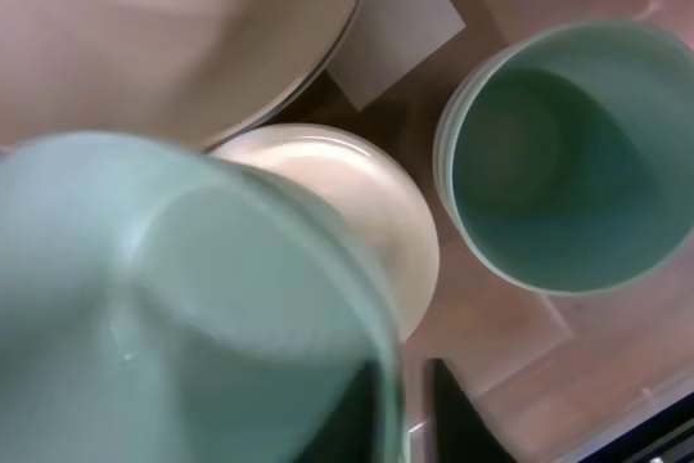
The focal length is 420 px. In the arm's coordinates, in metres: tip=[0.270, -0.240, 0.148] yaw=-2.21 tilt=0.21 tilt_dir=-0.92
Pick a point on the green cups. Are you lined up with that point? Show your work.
Green cups: pixel (573, 142)
Spot straight below the gripper: (391, 241)
Gap right in the picture ~ 0.078 m
Gap up in the picture ~ 0.051 m
Picture right, in the arm's axes = (cos(yaw), sin(yaw)) = (cos(-2.21), sin(-2.21)) = (-0.597, -0.803)
Picture up, in the arm's axes = (-sin(yaw), cos(yaw)) = (0.803, -0.597)
Move = gap right * picture right + gap up * picture up = 0.078 * (-0.597, -0.803) + 0.051 * (0.803, -0.597) = (-0.006, -0.093) m
Target = tip + move = (0.270, -0.240) + (-0.006, -0.093) = (0.264, -0.333) m
Distance to move = sqrt((-0.006)**2 + (-0.093)**2) = 0.093 m
Lined up (within 0.02 m)? 0.093 >= 0.02, so no
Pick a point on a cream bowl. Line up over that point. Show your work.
Cream bowl: pixel (369, 193)
Spot straight below the gripper: (391, 241)
Gap right in the picture ~ -0.011 m
Gap up in the picture ~ 0.024 m
Picture right, in the arm's axes = (cos(yaw), sin(yaw)) = (cos(-2.21), sin(-2.21)) = (-0.597, -0.803)
Picture up, in the arm's axes = (-sin(yaw), cos(yaw)) = (0.803, -0.597)
Move = gap right * picture right + gap up * picture up = -0.011 * (-0.597, -0.803) + 0.024 * (0.803, -0.597) = (0.026, -0.005) m
Target = tip + move = (0.270, -0.240) + (0.026, -0.005) = (0.296, -0.245) m
Distance to move = sqrt(0.026**2 + (-0.005)**2) = 0.026 m
Lined up before the move (within 0.02 m)? 0.026 >= 0.02, so no
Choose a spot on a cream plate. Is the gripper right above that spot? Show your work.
Cream plate: pixel (189, 64)
Spot straight below the gripper: (391, 241)
Gap right in the picture ~ -0.092 m
Gap up in the picture ~ 0.081 m
Picture right, in the arm's axes = (cos(yaw), sin(yaw)) = (cos(-2.21), sin(-2.21)) = (-0.597, -0.803)
Picture up, in the arm's axes = (-sin(yaw), cos(yaw)) = (0.803, -0.597)
Move = gap right * picture right + gap up * picture up = -0.092 * (-0.597, -0.803) + 0.081 * (0.803, -0.597) = (0.120, 0.026) m
Target = tip + move = (0.270, -0.240) + (0.120, 0.026) = (0.390, -0.214) m
Distance to move = sqrt(0.120**2 + 0.026**2) = 0.123 m
Lined up (within 0.02 m)? 0.123 >= 0.02, so no
